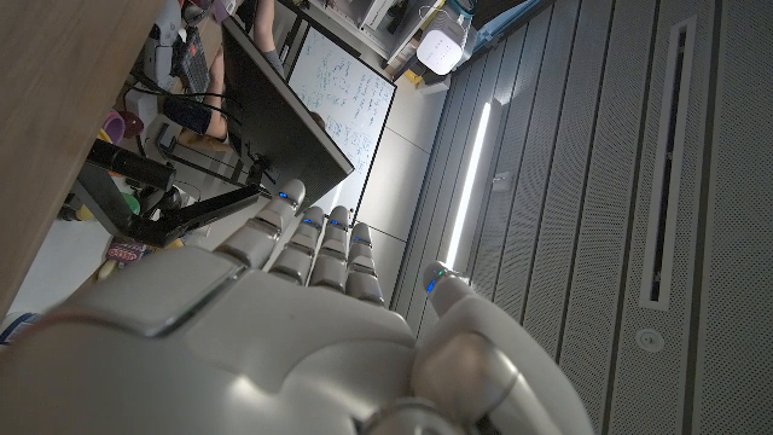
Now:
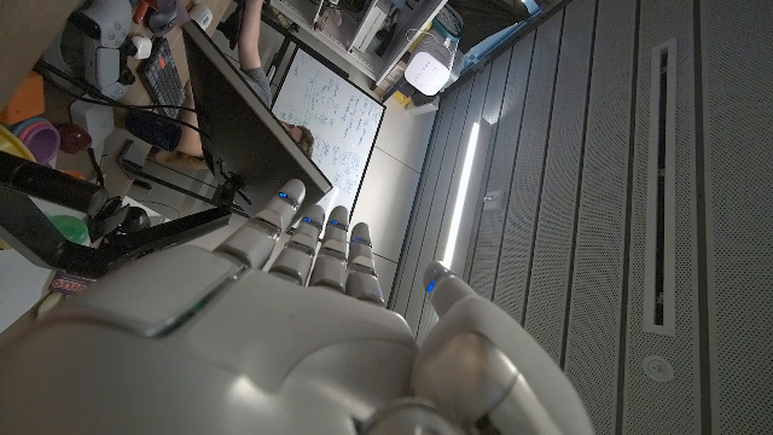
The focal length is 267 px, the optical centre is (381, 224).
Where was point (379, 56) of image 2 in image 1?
[391, 33]
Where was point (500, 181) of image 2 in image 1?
[509, 163]
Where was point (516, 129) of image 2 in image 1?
[528, 110]
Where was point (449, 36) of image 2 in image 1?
[463, 13]
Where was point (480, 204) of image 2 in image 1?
[488, 186]
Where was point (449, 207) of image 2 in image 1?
[458, 188]
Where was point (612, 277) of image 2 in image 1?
[614, 256]
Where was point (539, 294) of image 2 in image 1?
[542, 272]
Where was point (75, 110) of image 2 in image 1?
[128, 98]
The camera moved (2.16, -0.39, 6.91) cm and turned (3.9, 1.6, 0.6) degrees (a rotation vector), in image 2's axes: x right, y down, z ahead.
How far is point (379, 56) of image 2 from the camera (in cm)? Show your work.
In image 1: (391, 33)
Lens distortion: small, but non-square pixels can throw off triangulation
Depth ≈ 239.2 cm
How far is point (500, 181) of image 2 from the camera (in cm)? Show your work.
In image 1: (509, 163)
Lens distortion: small
Corrected for the turn = (509, 163) rotated by (-3.9, -1.6, -0.6) degrees = (498, 181)
Parallax in x = 498 − 500 = -2 px, too small to triangulate
Depth ≈ 180.5 cm
